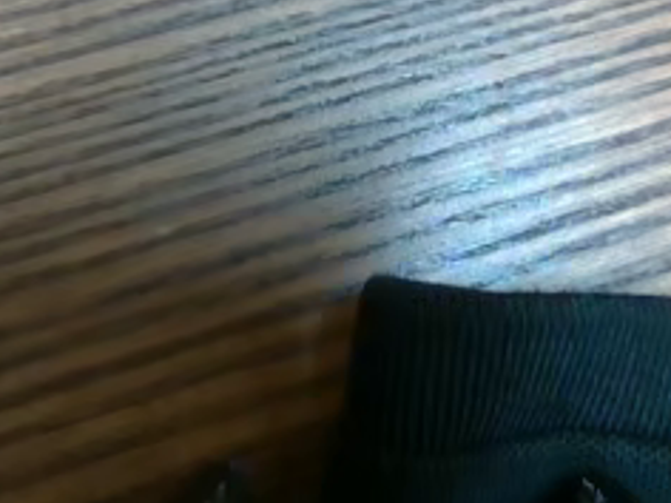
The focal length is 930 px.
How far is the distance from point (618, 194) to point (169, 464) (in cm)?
5.8

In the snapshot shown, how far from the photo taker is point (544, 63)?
105mm

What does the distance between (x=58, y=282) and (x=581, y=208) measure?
0.191 feet

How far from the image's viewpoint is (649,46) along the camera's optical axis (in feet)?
0.348

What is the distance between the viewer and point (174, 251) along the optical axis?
0.102m

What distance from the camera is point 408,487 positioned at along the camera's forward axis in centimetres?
9.9

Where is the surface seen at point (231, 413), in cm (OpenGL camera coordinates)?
(-1.1, -1.7, -10.2)

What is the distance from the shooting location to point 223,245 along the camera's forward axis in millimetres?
103

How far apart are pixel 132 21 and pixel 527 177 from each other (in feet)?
0.157

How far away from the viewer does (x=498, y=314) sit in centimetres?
10.0

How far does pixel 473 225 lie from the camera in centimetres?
10.4

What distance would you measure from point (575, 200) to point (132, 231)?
0.050 metres

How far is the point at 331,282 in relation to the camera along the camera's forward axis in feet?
0.338

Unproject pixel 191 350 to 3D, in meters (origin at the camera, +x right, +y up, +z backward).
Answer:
(-0.015, -0.010, -0.102)

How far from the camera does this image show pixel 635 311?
4.00 inches

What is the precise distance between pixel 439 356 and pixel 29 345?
0.142ft

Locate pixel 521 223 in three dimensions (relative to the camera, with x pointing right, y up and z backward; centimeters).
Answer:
(2.1, 0.3, -10.4)

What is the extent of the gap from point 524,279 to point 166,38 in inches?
1.91
